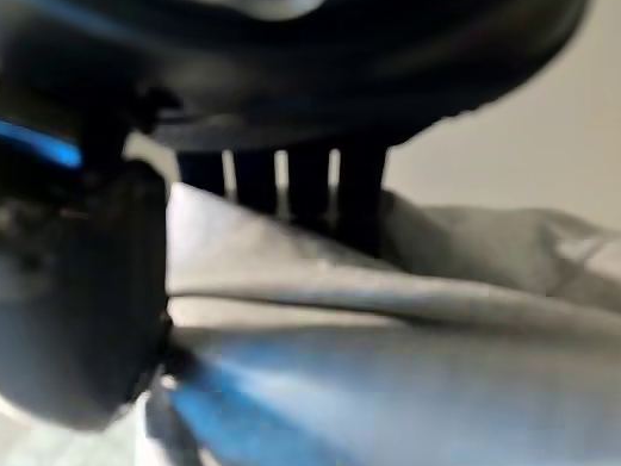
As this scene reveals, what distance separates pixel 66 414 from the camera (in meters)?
0.071

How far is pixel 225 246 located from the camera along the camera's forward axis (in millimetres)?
105

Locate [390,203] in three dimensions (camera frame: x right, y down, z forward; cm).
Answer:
(2.7, -1.0, 12.1)

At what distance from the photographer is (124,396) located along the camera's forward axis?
0.252 ft

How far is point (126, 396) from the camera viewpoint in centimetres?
7.8

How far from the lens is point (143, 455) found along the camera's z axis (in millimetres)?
84

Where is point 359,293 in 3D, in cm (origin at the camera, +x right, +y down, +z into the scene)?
(1.2, 1.5, 9.1)

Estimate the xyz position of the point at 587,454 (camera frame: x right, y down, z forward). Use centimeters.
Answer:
(5.5, 4.5, 7.4)

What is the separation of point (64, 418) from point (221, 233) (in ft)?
0.188

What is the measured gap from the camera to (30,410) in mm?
69

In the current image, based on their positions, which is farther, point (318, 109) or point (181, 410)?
point (181, 410)

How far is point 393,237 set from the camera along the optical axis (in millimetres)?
121

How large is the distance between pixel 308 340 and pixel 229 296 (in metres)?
0.026

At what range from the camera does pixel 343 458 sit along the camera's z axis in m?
0.080

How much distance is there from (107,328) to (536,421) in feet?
0.291

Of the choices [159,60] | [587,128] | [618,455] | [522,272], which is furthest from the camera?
[587,128]

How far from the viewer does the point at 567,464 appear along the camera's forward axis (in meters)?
0.073

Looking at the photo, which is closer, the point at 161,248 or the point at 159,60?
the point at 159,60

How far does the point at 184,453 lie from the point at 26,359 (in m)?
0.044

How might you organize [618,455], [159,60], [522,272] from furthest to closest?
1. [522,272]
2. [618,455]
3. [159,60]

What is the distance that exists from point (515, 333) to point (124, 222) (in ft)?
0.289

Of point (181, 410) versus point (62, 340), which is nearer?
point (62, 340)

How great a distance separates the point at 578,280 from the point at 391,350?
7.5 cm
